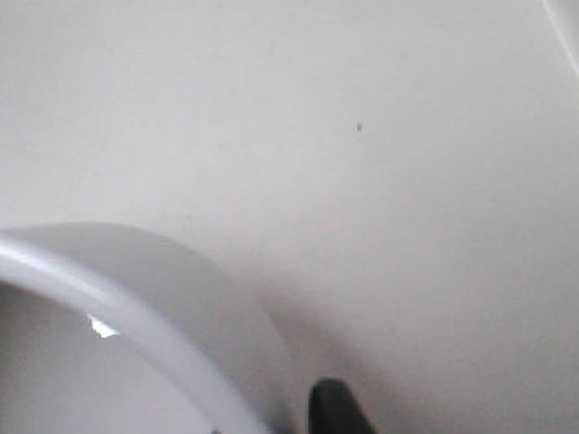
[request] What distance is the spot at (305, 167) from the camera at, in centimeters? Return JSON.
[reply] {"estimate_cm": 22.3}
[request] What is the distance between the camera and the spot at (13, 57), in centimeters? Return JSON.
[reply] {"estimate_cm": 22.7}
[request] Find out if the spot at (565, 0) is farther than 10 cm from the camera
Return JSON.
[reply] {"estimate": true}
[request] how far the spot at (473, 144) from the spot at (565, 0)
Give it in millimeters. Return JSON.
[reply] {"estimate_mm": 48}
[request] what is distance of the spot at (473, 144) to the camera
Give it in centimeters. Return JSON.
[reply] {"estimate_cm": 22.4}
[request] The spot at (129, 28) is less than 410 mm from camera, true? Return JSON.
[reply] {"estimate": true}
